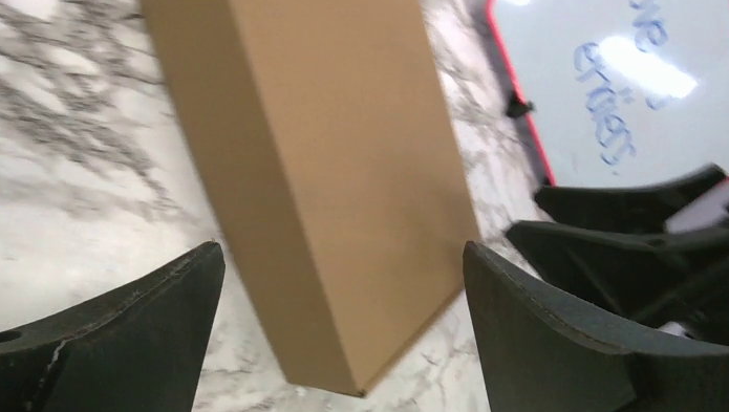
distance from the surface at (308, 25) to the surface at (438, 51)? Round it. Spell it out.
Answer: twenty-seven centimetres
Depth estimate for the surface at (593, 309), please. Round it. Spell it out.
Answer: nine centimetres
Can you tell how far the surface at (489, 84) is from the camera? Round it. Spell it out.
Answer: fifty-eight centimetres
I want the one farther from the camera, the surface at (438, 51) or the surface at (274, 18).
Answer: the surface at (438, 51)
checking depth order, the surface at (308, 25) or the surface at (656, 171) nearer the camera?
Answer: the surface at (308, 25)
